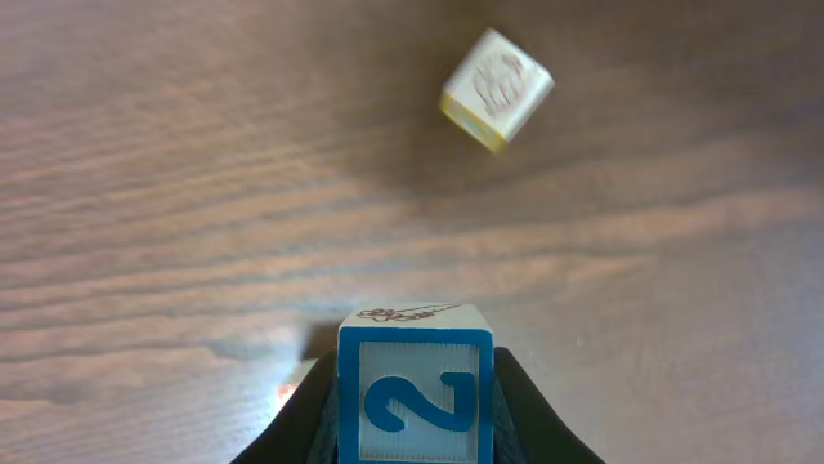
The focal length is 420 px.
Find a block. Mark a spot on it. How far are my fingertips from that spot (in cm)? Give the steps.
Where the fingertips would meet: pixel (407, 383), depth ~ 9.5 cm
Block: pixel (496, 89), depth ~ 15.9 cm
Ahead = object depth - fingertip depth = 15.9 - 9.5 = 6.4 cm
Right of the fingertips ~ 3.4 cm
Down from the fingertips ~ -8.9 cm
Total distance = sqrt(ahead**2 + right**2 + down**2) = sqrt(6.4**2 + 3.4**2 + (-8.9)**2) = 11.5 cm
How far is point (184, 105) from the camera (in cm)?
19.2
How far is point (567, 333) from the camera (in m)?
0.19
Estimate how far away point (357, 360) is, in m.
0.08
